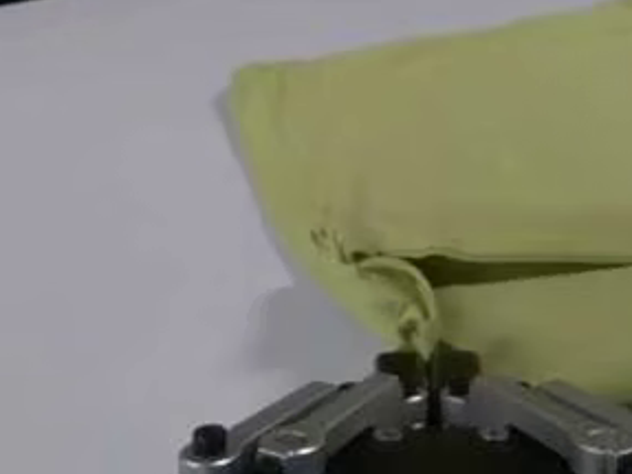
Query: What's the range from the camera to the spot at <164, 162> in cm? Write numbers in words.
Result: thirty-nine centimetres
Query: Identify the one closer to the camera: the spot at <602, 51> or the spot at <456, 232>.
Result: the spot at <456, 232>
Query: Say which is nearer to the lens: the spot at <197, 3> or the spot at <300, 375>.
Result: the spot at <300, 375>
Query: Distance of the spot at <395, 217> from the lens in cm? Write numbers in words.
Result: thirty-two centimetres
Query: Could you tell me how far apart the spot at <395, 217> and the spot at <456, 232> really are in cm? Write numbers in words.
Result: three centimetres
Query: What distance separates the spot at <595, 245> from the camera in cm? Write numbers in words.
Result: twenty-eight centimetres
